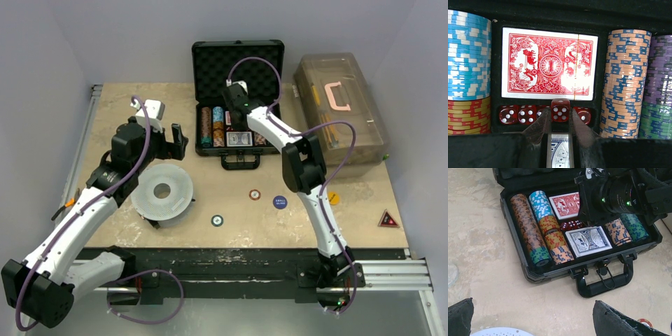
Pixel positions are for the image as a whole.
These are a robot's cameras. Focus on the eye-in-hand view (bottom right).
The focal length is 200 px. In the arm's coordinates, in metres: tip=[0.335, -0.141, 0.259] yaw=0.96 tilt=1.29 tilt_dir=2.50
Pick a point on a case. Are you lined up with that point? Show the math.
Case: at (530, 273)
Going straight down, the gripper lands at: (522, 335)
Gap right in the picture ≈ 0.009 m
Gap up in the picture ≈ 0.110 m
Picture right, in the arm's axes = (cos(yaw), sin(yaw)) = (cos(0.96), sin(0.96)) = (0.574, 0.819)
Picture up, in the arm's axes = (-sin(yaw), cos(yaw)) = (-0.819, 0.574)
Move = gap right × picture right + gap up × picture up = 0.009 × (0.574, 0.819) + 0.110 × (-0.819, 0.574) = (-0.085, 0.071) m
Goal = tip + move = (0.335, -0.141) + (-0.085, 0.071) = (0.250, -0.070) m
Distance to move = √((-0.085)² + 0.071²) = 0.111 m
Lined up (within 0.02 m)? 0.111 ≥ 0.02, so no
